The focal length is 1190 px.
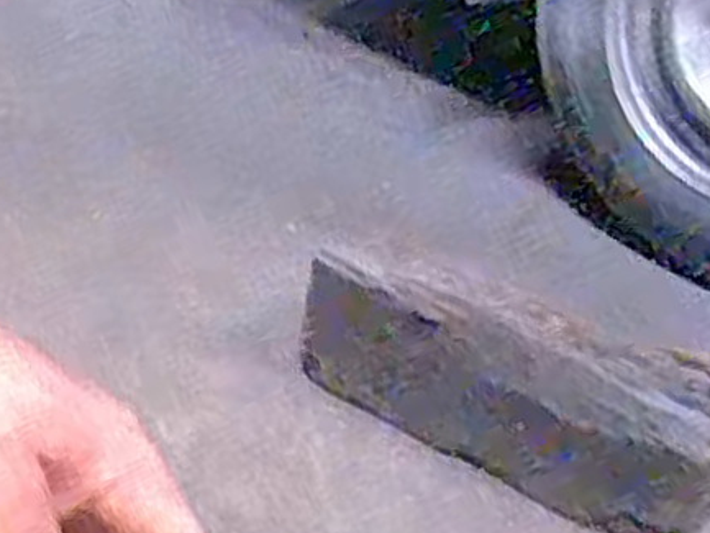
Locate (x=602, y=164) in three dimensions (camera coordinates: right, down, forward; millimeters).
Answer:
(313, -130, 1547)

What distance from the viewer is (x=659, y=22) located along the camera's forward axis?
1469 mm

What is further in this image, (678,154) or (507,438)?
(678,154)

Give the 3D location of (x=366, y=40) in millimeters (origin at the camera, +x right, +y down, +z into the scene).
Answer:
(17, -343, 1799)

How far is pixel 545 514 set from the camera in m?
1.061

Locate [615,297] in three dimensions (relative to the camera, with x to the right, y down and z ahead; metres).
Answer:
(0.320, 0.038, 1.511)

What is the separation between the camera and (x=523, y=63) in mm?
1604

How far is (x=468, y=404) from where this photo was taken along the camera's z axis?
3.568 ft

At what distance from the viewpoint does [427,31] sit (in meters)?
1.743

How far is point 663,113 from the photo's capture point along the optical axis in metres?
1.489

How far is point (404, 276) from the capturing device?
44.52 inches

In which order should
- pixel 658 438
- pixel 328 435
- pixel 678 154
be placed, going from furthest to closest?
pixel 678 154 > pixel 328 435 > pixel 658 438

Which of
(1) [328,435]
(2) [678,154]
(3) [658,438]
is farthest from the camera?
(2) [678,154]

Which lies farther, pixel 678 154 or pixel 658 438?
pixel 678 154

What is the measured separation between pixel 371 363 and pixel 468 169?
57.3 centimetres

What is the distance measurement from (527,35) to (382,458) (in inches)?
28.15

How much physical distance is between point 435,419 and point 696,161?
0.558 metres

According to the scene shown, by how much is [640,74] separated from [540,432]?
2.047ft

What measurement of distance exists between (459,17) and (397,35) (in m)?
0.122

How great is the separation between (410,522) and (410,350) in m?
0.160

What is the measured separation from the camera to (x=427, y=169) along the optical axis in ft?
5.319

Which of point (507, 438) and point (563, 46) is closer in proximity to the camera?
point (507, 438)

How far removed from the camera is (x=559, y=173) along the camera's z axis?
5.241 ft
